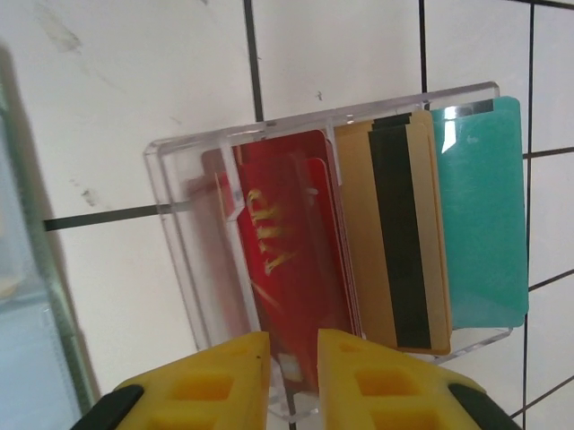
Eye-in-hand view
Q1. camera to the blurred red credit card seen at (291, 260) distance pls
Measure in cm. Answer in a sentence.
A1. In camera coordinates, the blurred red credit card seen at (291, 260) has a depth of 12.1 cm.

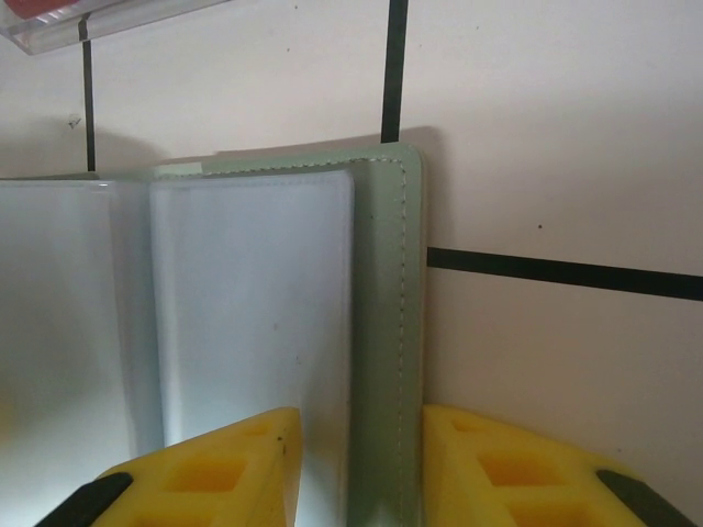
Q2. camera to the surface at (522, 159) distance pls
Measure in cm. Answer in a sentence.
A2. In camera coordinates, the surface at (522, 159) has a depth of 7.8 cm.

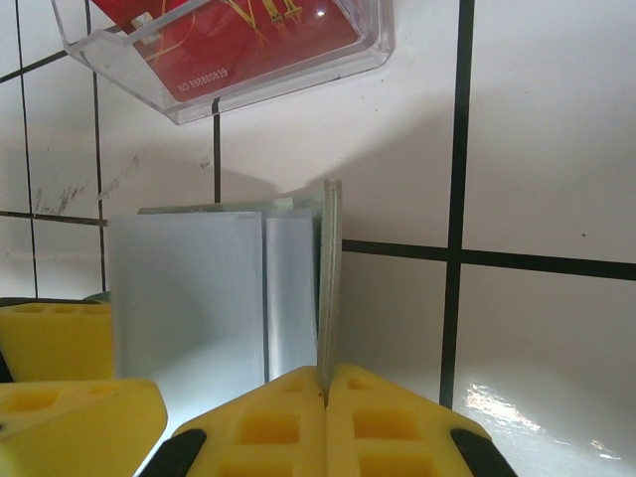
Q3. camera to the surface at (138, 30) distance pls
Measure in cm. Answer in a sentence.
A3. In camera coordinates, the surface at (138, 30) has a depth of 12.3 cm.

